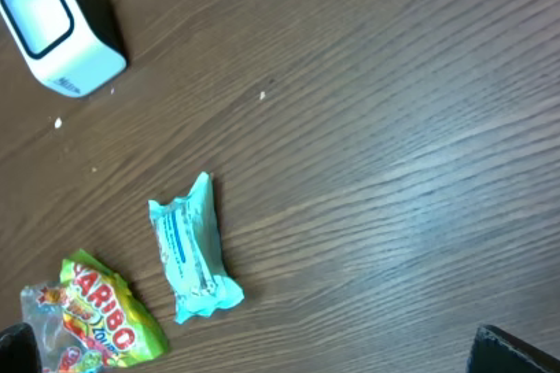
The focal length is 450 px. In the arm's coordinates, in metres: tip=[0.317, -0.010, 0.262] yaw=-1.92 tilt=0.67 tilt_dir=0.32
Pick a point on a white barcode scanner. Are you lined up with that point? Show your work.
White barcode scanner: pixel (55, 8)
Going straight down, the gripper lands at: (409, 258)
Offset right in the picture ~ -0.322 m
Offset up in the picture ~ 0.237 m
Picture right, in the arm's axes = (cos(yaw), sin(yaw)) = (cos(-1.92), sin(-1.92)) = (-0.342, -0.940)
Picture up, in the arm's axes = (-sin(yaw), cos(yaw)) = (0.940, -0.342)
Move = offset right * picture right + offset up * picture up = -0.322 * (-0.342, -0.940) + 0.237 * (0.940, -0.342) = (0.333, 0.222) m
New position = tip + move = (0.317, -0.010) + (0.333, 0.222) = (0.650, 0.212) m
Distance to move = sqrt(0.333**2 + 0.222**2) = 0.400 m
Lined up (within 0.02 m)? 0.400 >= 0.02, so no
